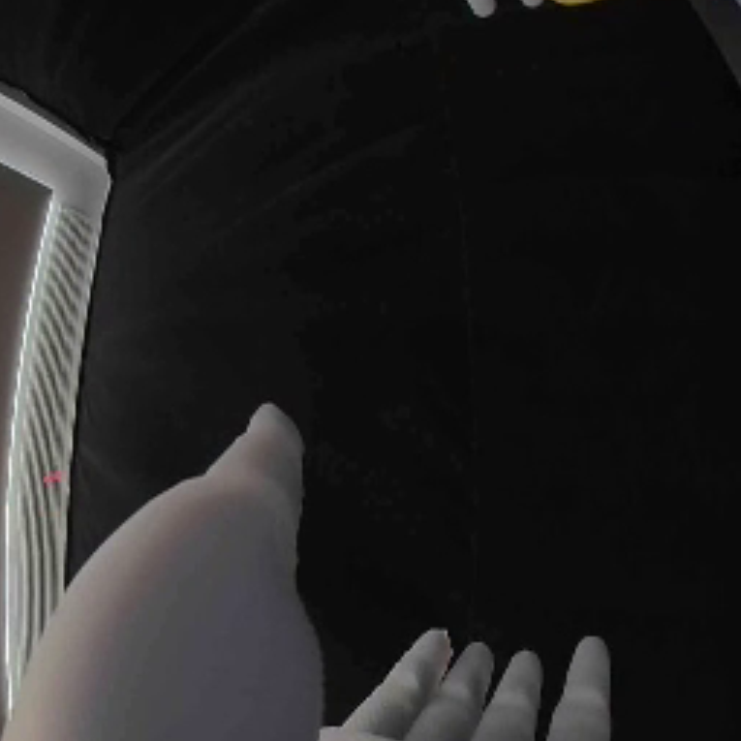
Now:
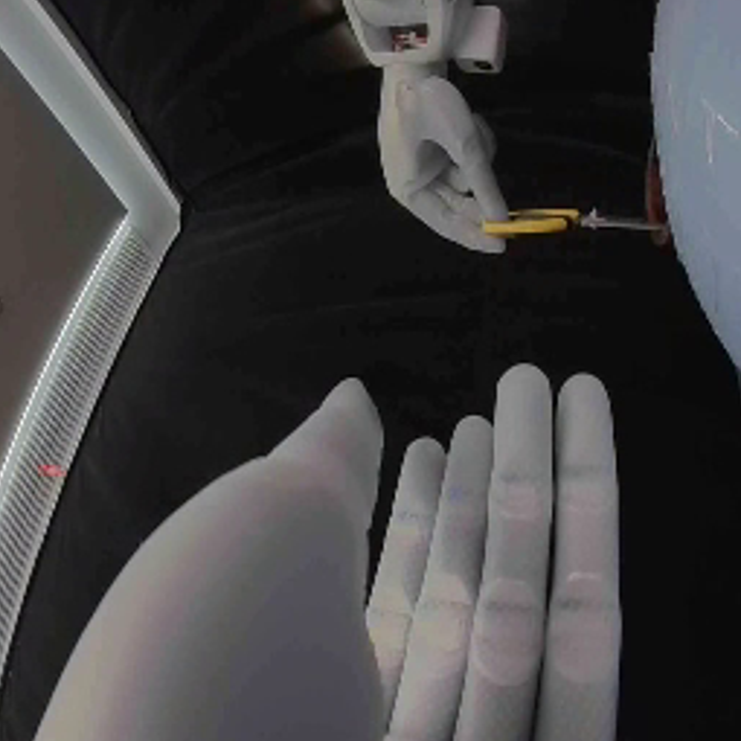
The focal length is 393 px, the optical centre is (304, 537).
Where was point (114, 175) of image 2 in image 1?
[27, 162]
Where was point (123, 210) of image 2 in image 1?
[47, 191]
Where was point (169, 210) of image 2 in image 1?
[95, 167]
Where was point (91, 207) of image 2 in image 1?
[15, 204]
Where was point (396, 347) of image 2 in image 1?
[361, 204]
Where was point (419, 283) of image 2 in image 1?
[371, 127]
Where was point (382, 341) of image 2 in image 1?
[344, 204]
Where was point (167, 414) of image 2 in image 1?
[147, 370]
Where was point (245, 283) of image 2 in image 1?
[189, 204]
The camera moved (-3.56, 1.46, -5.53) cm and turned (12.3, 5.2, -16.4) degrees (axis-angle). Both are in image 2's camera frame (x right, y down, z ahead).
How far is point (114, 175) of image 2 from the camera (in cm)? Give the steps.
Match in image 1: (27, 162)
Lens distortion: too large to triangulate
Depth ≈ 116.1 cm
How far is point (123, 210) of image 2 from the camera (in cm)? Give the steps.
Match in image 1: (47, 191)
Lens distortion: too large to triangulate
Depth ≈ 124.1 cm
